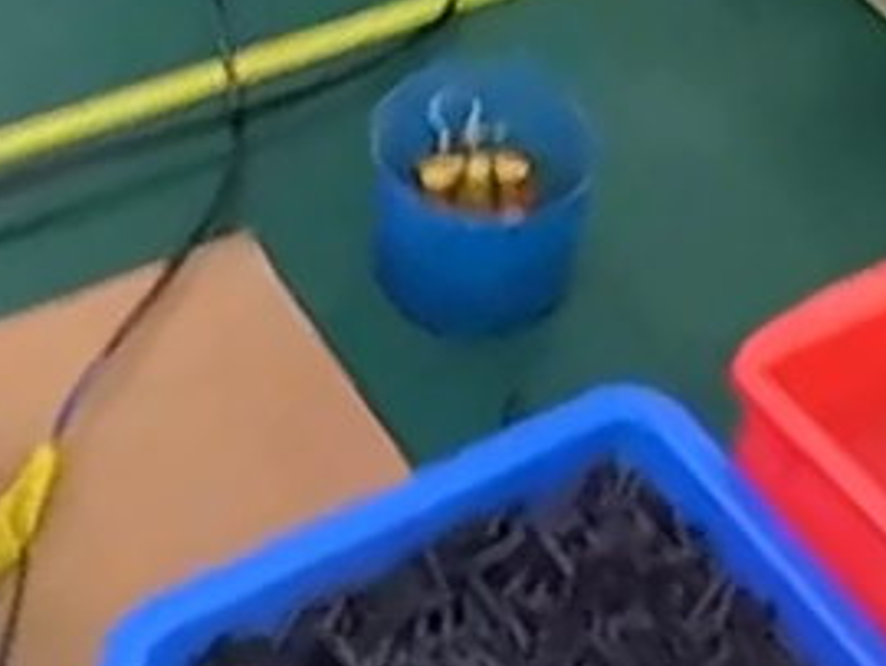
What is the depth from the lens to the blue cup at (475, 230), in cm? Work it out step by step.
Edge pixels: (480, 62), (480, 337)
Physical size parallel to the image plane ≈ 8.3 cm
Size in pixels = 337 - 62 = 275 px
Focal length ≈ 1930 px
Depth = focal length · physical size / size in pixels = 1930 · 8.3 / 275 = 58.3 cm
